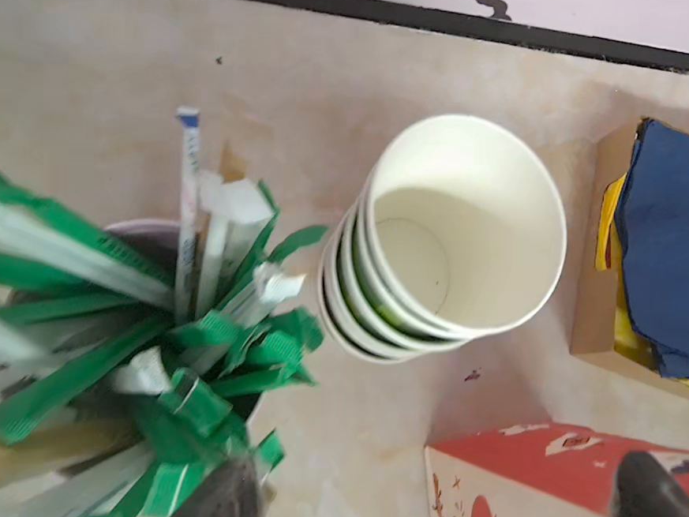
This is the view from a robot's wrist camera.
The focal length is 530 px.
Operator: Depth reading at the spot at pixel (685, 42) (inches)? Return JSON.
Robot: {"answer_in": 21.3}
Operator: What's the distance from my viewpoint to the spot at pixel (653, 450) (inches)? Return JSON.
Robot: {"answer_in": 9.9}
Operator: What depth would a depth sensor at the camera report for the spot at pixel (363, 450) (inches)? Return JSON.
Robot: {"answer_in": 15.8}
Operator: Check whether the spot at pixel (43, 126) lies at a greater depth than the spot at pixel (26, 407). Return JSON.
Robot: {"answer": true}
